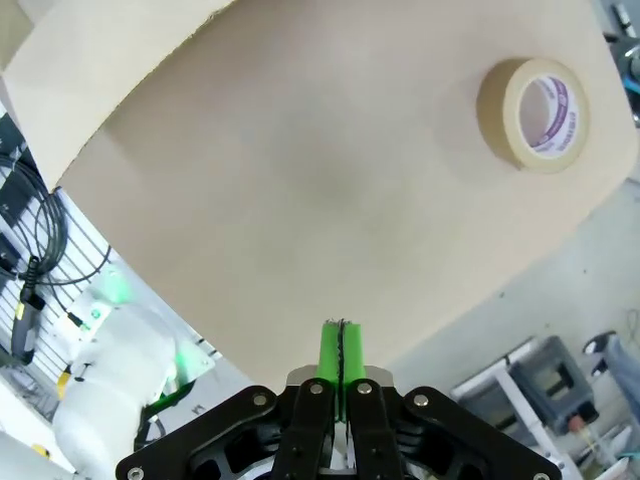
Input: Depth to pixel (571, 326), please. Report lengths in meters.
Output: about 1.62 meters
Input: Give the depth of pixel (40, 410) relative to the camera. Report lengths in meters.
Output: about 0.56 meters
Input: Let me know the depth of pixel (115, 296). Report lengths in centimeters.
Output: about 51 centimeters
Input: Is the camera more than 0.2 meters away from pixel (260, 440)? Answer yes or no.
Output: no
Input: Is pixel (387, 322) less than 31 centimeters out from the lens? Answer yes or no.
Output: no
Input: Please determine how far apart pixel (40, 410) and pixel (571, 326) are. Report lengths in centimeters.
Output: about 225 centimeters
